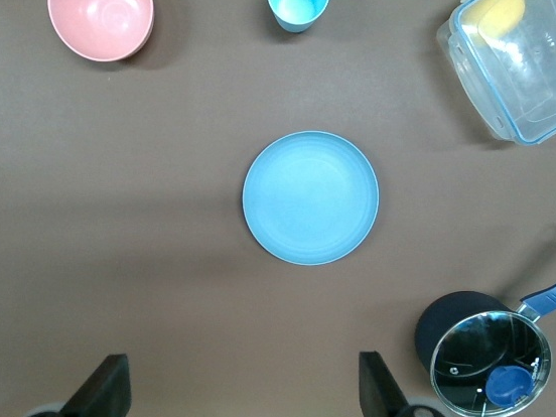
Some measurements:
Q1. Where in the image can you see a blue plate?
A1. 309,197

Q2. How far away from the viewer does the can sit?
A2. I can't spot any can.

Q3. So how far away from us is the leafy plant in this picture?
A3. The camera can't see the leafy plant from here.

